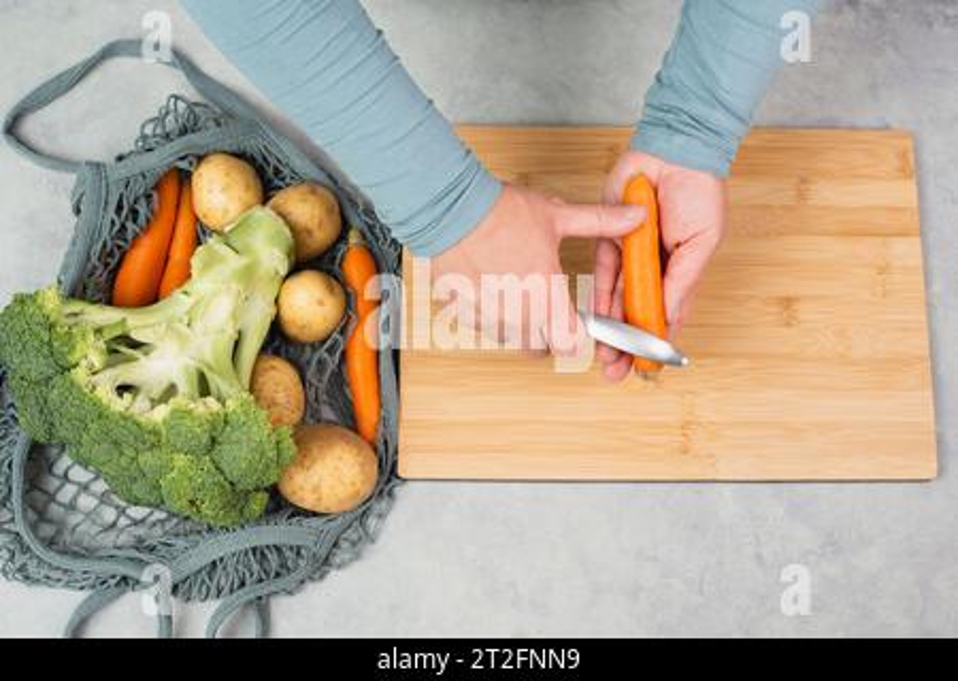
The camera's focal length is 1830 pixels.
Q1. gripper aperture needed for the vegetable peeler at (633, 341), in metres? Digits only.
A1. 0.02

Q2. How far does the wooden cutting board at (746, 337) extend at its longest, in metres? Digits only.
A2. 0.44

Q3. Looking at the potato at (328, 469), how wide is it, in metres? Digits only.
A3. 0.07

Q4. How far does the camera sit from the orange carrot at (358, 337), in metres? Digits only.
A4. 1.48

